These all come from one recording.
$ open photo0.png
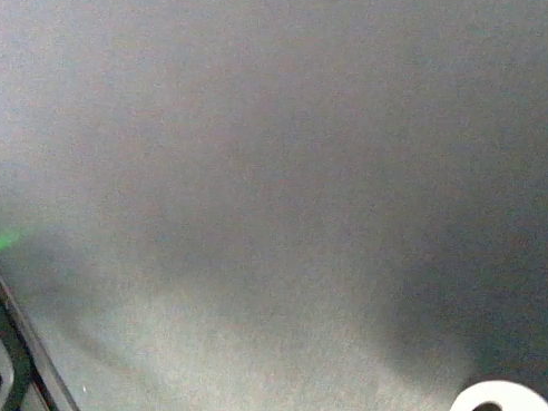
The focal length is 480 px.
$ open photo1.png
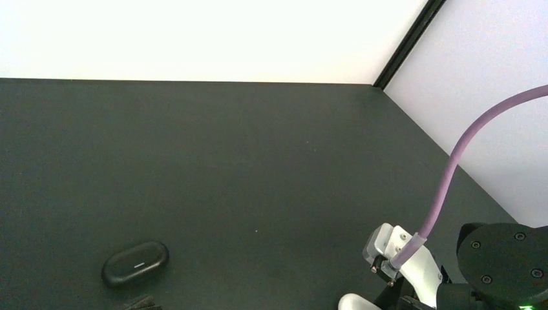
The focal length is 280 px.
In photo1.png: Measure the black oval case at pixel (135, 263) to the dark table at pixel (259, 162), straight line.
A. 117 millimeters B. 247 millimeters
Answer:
B
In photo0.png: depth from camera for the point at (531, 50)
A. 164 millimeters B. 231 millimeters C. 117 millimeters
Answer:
C
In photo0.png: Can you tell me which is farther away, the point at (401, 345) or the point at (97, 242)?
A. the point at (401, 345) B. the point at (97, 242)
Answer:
B
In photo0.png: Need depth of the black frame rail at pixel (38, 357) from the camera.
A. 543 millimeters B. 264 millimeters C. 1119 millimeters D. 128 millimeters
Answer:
B
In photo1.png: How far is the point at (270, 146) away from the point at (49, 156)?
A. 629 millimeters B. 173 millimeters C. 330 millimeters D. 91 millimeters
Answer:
C
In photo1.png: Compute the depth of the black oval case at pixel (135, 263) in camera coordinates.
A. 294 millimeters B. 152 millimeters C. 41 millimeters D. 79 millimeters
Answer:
A
